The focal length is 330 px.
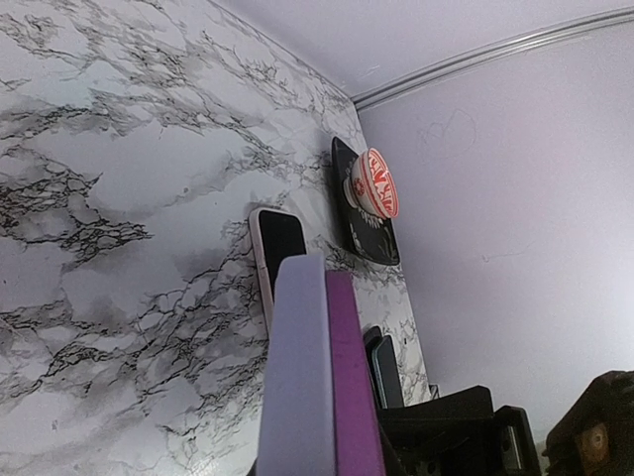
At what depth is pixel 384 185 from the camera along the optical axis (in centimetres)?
55.6

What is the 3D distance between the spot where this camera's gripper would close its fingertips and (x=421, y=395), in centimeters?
61.4

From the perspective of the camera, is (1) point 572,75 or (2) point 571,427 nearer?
(2) point 571,427

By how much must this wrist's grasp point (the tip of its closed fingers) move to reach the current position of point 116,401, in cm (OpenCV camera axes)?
(-12.7, 4.2, 6.9)

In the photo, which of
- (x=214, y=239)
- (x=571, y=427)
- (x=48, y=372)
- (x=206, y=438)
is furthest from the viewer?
(x=214, y=239)

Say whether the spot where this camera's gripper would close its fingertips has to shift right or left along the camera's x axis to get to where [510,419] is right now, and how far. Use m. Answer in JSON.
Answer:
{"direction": "right", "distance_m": 0.097}

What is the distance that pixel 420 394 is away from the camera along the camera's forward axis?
611 mm

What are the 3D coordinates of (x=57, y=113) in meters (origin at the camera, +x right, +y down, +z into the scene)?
(-0.181, -0.089, 0.166)

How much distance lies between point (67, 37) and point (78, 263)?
0.181m

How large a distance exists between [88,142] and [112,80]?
0.212 feet

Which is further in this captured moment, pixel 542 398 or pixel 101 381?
pixel 542 398

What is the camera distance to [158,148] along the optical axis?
0.242 meters

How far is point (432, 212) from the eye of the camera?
2.426 ft

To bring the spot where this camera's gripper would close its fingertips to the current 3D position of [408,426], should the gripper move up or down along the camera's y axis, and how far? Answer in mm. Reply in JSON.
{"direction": "down", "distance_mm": 28}

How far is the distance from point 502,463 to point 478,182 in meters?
0.664

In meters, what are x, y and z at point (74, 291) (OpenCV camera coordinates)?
(-0.148, 0.028, 0.161)

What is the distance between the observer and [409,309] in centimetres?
66.9

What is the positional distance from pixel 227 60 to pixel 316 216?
23.0 centimetres

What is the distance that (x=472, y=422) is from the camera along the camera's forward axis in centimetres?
13.3

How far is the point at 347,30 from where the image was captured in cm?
51.8

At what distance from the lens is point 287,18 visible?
1.498 feet

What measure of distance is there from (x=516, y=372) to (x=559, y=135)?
54.3 cm

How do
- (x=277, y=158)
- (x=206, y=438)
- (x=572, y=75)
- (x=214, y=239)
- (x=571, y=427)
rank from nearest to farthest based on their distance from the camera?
(x=571, y=427) → (x=206, y=438) → (x=214, y=239) → (x=277, y=158) → (x=572, y=75)

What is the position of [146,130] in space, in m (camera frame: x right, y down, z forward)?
(-0.143, -0.092, 0.234)

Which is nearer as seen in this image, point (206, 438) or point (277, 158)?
point (206, 438)

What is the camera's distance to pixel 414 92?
747mm

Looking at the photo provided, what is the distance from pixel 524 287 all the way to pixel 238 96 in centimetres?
66.5
